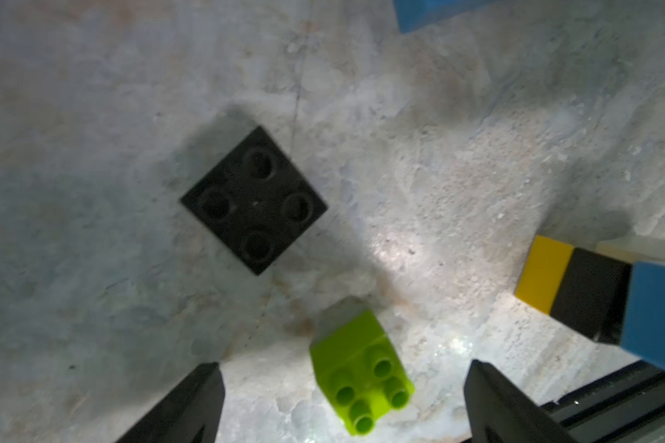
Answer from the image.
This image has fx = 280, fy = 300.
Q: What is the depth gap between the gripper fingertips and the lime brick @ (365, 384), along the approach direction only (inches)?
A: 0.2 in.
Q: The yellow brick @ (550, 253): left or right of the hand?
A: Right.
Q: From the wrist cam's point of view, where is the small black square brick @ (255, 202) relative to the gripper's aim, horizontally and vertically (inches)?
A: Left by 1.0 in and up by 2.1 in.
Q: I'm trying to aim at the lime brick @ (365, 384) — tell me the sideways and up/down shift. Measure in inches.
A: Right by 0.3 in and down by 0.5 in.
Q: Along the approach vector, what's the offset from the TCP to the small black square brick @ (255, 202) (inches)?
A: 0.5 in.
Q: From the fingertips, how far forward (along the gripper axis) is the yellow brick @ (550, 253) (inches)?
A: 1.8 in.
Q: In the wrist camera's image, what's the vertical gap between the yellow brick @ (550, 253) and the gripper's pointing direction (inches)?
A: Up by 0.6 in.
